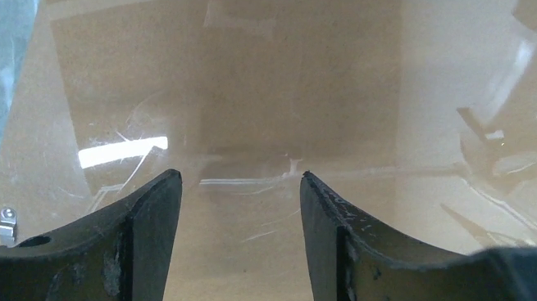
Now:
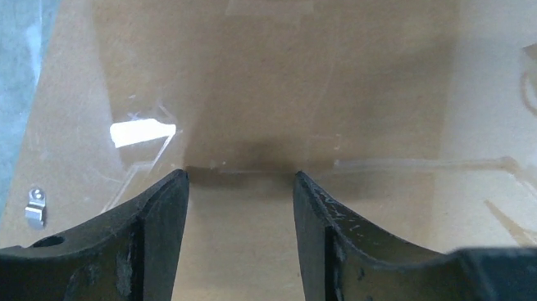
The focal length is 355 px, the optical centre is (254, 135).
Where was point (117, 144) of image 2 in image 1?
[83, 165]
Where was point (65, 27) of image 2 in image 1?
[34, 68]
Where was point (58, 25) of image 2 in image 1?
[29, 67]
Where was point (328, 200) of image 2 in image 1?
on the gripper
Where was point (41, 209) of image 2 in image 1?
[12, 227]
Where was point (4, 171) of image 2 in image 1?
out of view
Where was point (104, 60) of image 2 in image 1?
[69, 94]
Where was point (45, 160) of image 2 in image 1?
[18, 182]
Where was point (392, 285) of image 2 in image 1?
on the gripper
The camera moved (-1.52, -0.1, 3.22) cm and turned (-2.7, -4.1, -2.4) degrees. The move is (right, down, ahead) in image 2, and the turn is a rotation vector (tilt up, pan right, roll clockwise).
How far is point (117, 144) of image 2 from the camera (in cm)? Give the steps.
Same point in image 1: (83, 165)
Lens distortion: small
Corrected for the turn = (83, 165) rotated by (2.7, 4.1, 2.4) degrees = (113, 141)
Parallax in x = 113 - 117 = -4 px, too small to triangulate
Depth ~ 15.7 cm
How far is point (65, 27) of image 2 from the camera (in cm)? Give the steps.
Same point in image 1: (34, 68)
Lens distortion: small
Corrected for the turn = (34, 68) rotated by (2.7, 4.1, 2.4) degrees = (69, 45)
Parallax in y = 45 - 27 = 18 px
Pixels from centre = 45 - 135 = -90 px
Depth = (focal length * move down - pixels from centre * move ahead) / parallax = (355 * (-0.1) - (-90) * 3.22) / 18 = (-35.5 - (-289.8)) / 18 = 254.3 / 18 = 14.1 cm
